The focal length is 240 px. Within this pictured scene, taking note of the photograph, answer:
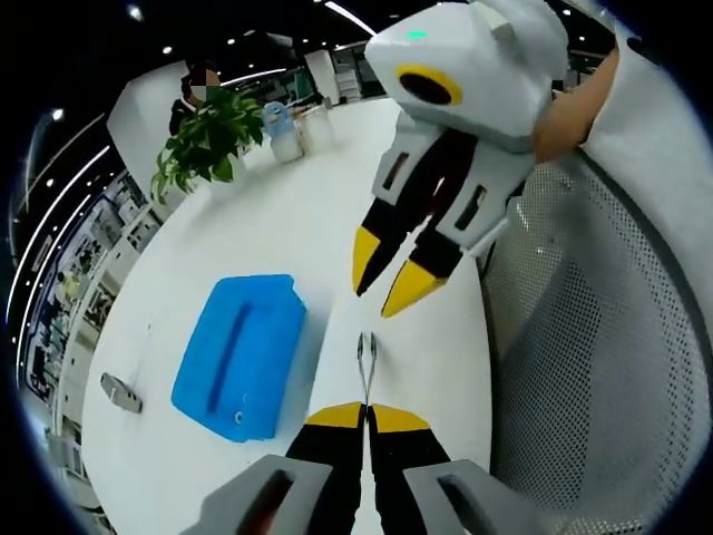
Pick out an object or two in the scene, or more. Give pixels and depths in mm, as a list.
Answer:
- tweezers (364, 359): 213 mm

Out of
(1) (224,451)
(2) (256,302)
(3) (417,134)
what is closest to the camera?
(3) (417,134)

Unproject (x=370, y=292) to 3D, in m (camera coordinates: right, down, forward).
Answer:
(0.002, 0.007, 0.258)

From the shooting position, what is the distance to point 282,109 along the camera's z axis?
51.1 cm

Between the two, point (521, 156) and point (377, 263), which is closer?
point (521, 156)

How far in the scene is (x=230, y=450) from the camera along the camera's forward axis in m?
0.174

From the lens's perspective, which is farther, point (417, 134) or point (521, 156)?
point (417, 134)

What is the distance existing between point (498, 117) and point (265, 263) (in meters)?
0.343

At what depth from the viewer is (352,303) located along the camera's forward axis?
25.4 centimetres

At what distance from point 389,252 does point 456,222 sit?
50mm

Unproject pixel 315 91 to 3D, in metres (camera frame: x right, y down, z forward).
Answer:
(-0.424, -1.552, 1.360)

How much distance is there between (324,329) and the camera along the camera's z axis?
24.3 centimetres

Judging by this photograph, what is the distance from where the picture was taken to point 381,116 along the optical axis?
30.03 inches

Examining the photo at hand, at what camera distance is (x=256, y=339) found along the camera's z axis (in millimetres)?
250

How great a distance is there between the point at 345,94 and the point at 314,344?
6.256 metres

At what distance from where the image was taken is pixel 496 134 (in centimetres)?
7.8

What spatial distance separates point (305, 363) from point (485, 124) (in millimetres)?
239

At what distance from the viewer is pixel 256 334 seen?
0.831ft
